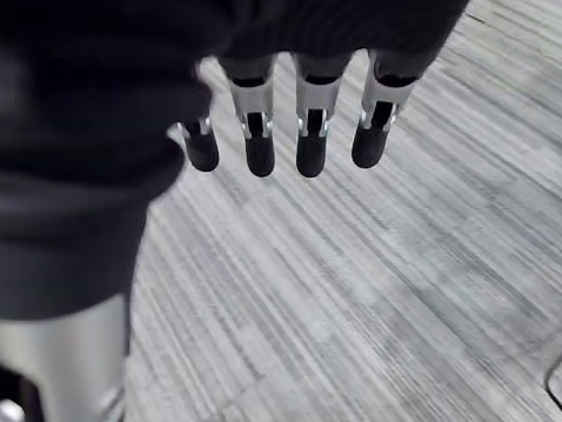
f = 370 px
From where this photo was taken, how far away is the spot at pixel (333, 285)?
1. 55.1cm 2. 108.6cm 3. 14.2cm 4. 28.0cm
1
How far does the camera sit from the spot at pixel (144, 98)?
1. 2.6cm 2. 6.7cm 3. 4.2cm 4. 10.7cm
2
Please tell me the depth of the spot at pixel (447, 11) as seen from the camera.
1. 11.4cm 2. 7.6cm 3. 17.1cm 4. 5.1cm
2
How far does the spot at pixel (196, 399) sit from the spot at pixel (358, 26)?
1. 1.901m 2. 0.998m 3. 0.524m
3
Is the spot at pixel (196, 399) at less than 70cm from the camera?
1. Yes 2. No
1
